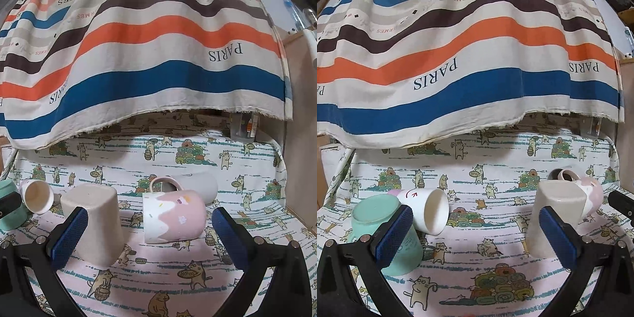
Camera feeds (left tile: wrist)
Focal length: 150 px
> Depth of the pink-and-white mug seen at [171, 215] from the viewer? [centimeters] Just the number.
19.1
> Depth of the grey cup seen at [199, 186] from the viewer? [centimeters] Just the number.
30.1
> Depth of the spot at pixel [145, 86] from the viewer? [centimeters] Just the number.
31.6
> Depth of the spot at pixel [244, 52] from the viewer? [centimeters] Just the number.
24.9
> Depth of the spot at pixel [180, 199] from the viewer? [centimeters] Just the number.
20.6
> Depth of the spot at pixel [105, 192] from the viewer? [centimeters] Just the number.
17.3
